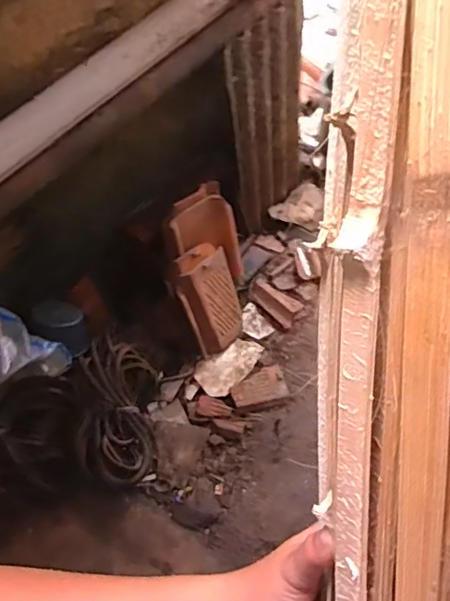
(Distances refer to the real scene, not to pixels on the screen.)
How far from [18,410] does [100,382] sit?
22.4 centimetres

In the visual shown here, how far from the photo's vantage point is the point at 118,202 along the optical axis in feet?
5.408

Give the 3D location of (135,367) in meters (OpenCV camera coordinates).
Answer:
(-0.263, 0.200, 1.613)

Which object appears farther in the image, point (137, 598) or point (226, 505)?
point (226, 505)

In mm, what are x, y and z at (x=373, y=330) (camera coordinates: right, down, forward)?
(64, 13, 234)

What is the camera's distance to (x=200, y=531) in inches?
59.77

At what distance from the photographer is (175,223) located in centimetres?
162.3

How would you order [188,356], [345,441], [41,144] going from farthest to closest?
[188,356], [41,144], [345,441]

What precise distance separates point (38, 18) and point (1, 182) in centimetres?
34.6

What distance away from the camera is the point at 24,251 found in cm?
149.1

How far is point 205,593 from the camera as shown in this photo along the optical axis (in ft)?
1.265

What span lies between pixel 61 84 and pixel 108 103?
0.107 m

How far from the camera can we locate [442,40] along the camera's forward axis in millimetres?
198

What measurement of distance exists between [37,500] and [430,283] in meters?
1.526

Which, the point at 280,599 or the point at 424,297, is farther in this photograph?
the point at 280,599

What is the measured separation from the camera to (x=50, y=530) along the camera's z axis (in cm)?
149.1

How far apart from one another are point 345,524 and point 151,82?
1348 mm

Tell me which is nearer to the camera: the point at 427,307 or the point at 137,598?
the point at 427,307

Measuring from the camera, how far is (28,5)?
118.8 cm

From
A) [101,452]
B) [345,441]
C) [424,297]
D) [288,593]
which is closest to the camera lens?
[424,297]

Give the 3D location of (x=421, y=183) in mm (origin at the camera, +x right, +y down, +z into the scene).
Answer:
(73, -43, 206)

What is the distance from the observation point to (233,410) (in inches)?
67.30

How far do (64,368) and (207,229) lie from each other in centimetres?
58.3
